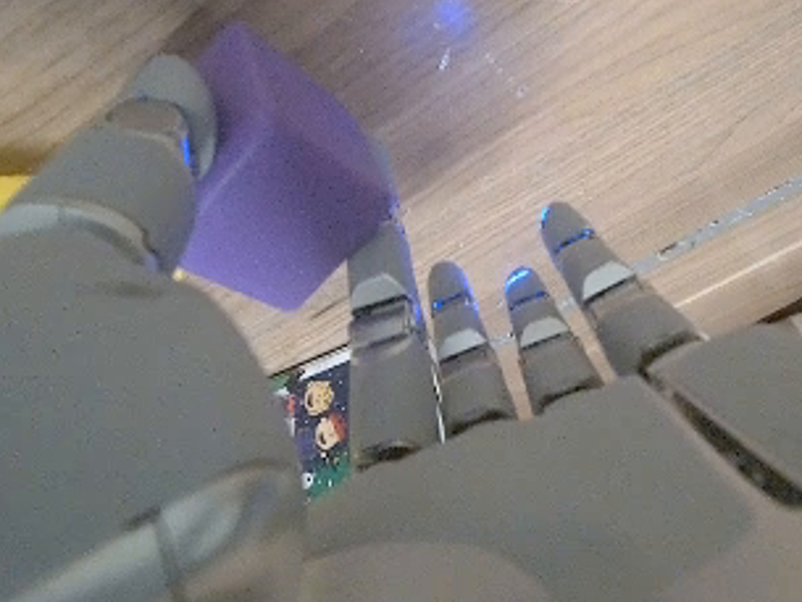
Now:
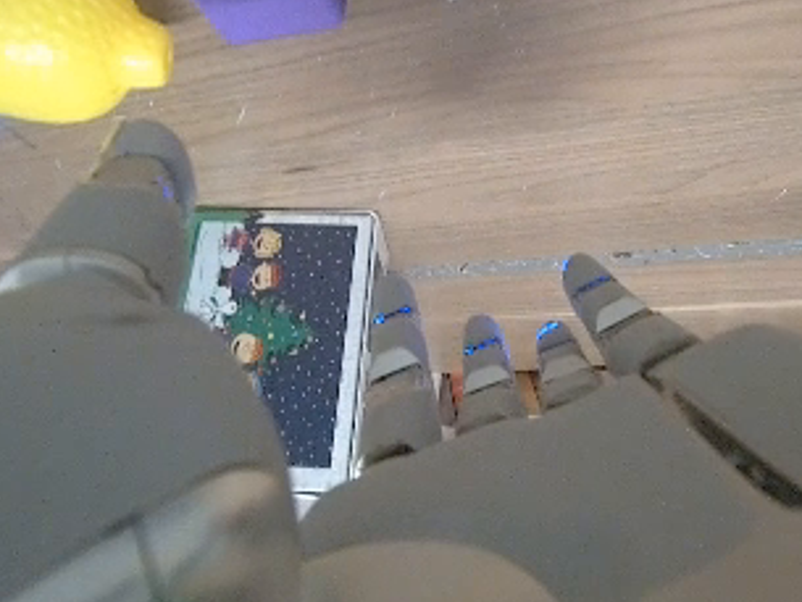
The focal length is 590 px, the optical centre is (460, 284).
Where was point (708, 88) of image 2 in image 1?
[717, 43]
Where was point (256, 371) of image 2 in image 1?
hidden
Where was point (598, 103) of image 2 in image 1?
[611, 108]
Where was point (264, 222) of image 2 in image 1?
[307, 376]
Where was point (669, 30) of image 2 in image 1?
[666, 2]
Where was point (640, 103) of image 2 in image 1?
[653, 89]
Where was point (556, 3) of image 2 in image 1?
[548, 25]
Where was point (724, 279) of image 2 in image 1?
[771, 229]
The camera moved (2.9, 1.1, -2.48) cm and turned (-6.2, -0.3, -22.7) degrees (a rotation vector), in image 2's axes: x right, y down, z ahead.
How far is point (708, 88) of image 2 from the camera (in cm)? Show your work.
In image 1: (717, 43)
Lens distortion: small, but non-square pixels can throw off triangulation
Depth ~ 25.0 cm
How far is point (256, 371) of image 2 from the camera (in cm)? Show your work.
In image 1: hidden, so can't triangulate
Depth ~ 32.2 cm
